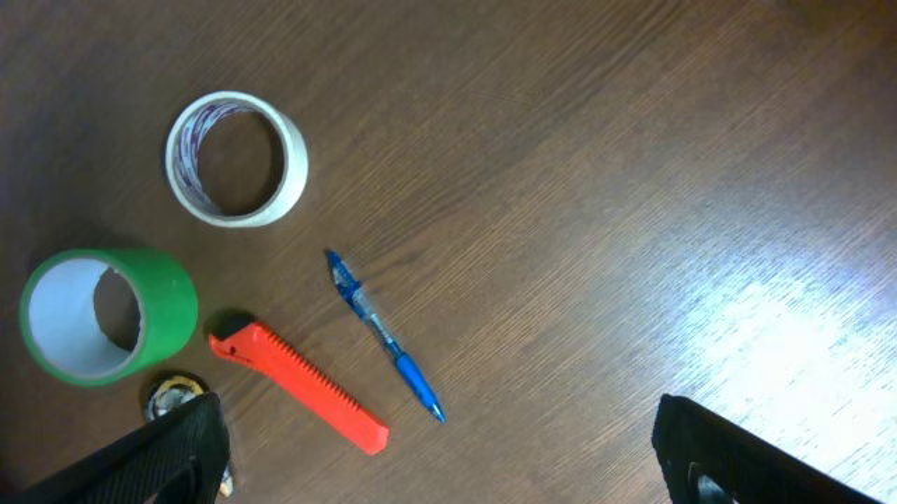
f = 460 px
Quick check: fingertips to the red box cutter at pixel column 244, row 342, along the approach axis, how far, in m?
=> 0.190 metres from the fingertips.
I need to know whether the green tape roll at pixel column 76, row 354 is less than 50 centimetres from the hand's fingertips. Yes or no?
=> yes
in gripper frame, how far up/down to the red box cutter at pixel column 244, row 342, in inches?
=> In the gripper's own frame, the vertical correction needed to align with the red box cutter at pixel column 244, row 342 is 4.7 inches down.
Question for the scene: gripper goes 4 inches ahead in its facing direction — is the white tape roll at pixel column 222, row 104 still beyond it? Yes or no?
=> yes
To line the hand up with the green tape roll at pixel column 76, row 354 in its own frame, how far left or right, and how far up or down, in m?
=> To line the gripper up with the green tape roll at pixel column 76, row 354 in its own frame, it should move 0.253 metres to the left and 0.122 metres down.
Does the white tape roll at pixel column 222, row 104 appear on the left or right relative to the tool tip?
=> Left, judging by the image.
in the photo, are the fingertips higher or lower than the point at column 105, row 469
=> In the photo, the fingertips appear higher than the point at column 105, row 469.
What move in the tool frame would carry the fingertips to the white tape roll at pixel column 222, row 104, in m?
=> It's 0.154 metres to the left, 0.034 metres up and 0.250 metres forward in the gripper's frame.
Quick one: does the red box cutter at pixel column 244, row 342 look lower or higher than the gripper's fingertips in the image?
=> In the image, the red box cutter at pixel column 244, row 342 appears higher than the gripper's fingertips.
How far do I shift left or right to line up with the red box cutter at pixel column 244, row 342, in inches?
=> 5.6 inches to the left, more or less.
